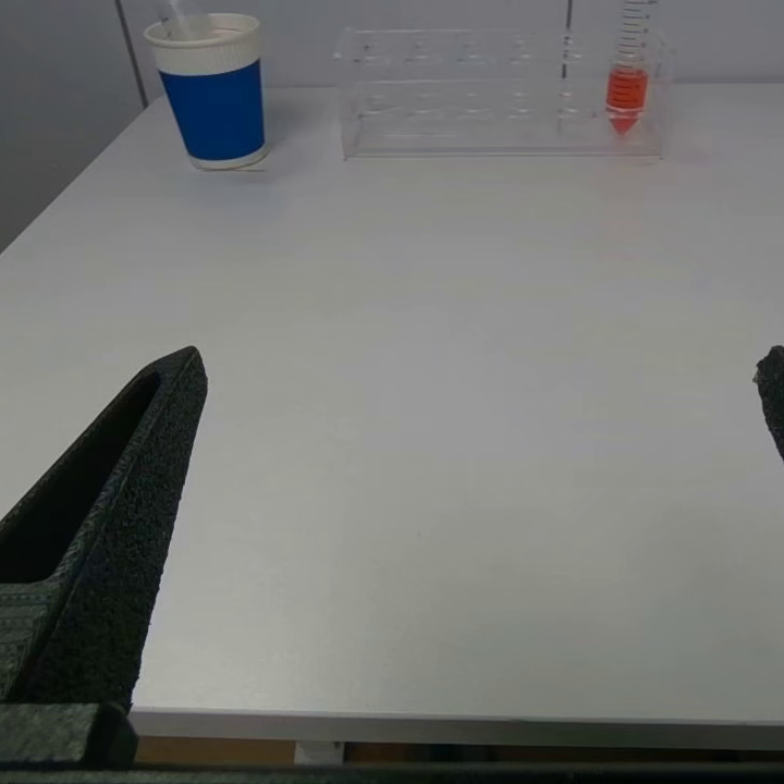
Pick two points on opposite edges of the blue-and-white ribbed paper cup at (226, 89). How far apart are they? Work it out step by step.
Actual size ≈ 6.4 cm
Edges: (170, 100), (260, 83)
Size in the image = √((260 - 170)² + (100 - 83)²) = 92 px
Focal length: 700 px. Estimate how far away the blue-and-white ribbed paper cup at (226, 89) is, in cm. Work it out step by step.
Depth = focal length × actual size / size in the image = 700 × 6.4 / 92 = 48.7 cm
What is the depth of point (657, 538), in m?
0.257
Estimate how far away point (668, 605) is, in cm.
23.6
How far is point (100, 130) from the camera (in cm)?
74.4
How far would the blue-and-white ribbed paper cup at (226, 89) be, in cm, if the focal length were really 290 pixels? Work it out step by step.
Depth = focal length × actual size / size in the image = 290 × 6.4 / 92 = 20.2 cm
